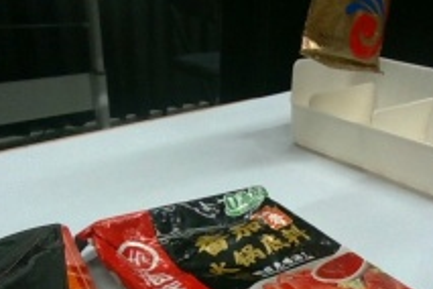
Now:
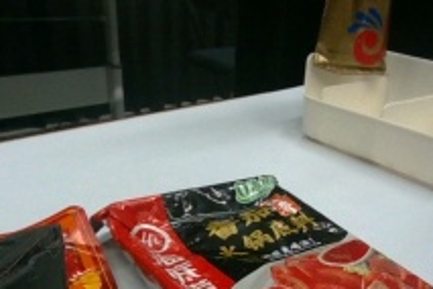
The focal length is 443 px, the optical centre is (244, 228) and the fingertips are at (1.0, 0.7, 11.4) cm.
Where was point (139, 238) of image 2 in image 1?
[127, 257]
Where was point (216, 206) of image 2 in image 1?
[205, 220]
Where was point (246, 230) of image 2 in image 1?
[237, 246]
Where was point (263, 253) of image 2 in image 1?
[255, 269]
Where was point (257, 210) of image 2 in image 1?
[247, 224]
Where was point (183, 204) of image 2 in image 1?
[171, 219]
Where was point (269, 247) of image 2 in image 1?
[261, 263]
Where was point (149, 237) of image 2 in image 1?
[136, 255]
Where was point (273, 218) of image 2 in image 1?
[264, 232]
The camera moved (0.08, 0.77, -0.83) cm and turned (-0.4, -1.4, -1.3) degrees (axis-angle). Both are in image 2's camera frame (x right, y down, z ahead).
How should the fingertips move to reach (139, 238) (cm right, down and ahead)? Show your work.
Same point in image 1: (127, 257)
Lens distortion: small
Without the rotation = (127, 257) rotated by (0.4, 1.4, 1.3) degrees = (138, 251)
Shift in y = 251 - 238 = 13 px
Pixels from centre = 251 - 228 = 23 px
Depth = (focal length * move down - pixels from centre * move ahead) / shift = (443 * 0.77 - 23 * (-0.83)) / 13 = (341.11 - (-19.09)) / 13 = 360.2 / 13 = 27.7 cm
Right of the camera = (x - centre x) * depth / focal length = (139 - 244) * 27.7 / 443 = -6.6 cm
Down from the camera = (y - centre y) * depth / focal length = (238 - 228) * 27.7 / 443 = 0.6 cm
Offset = (right, down, depth) - fingertips = (-6.6, 0.6, 27.7) - (1.0, 0.7, 11.4) = (-7.6, -0.1, 16.3) cm
Would the fingertips close on that exact spot? no
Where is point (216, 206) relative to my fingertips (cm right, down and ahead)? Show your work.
Same point in image 1: (205, 220)
Lens distortion: small
Without the rotation = (205, 220) rotated by (0.4, 1.4, 1.3) degrees = (216, 216)
Shift in y = 216 - 206 = 10 px
Pixels from centre = 216 - 228 = -12 px
Depth = (focal length * move down - pixels from centre * move ahead) / shift = (443 * 0.77 - (-12) * (-0.83)) / 10 = (341.11 - 9.96) / 10 = 331.15 / 10 = 33.1 cm
Right of the camera = (x - centre x) * depth / focal length = (216 - 244) * 33.1 / 443 = -2.1 cm
Down from the camera = (y - centre y) * depth / focal length = (206 - 228) * 33.1 / 443 = -1.6 cm
Offset = (right, down, depth) - fingertips = (-2.1, -1.6, 33.1) - (1.0, 0.7, 11.4) = (-3.1, -2.3, 21.7) cm
Would the fingertips close on that exact spot? no
